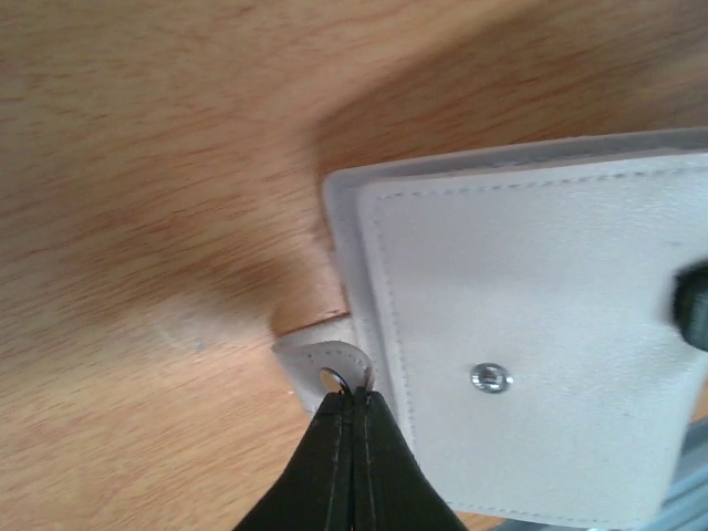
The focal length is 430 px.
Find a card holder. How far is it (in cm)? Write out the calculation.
Location: (510, 273)
Opposite edges: (318, 328), (676, 328)
Apparent size = 676 - 318 = 358 px
Physical size: about 8.3 cm
Depth = focal length * physical size / apparent size = 430 * 8.3 / 358 = 10.0 cm
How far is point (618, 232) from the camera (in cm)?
8.4
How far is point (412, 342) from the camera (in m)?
0.109
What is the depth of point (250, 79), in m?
0.090
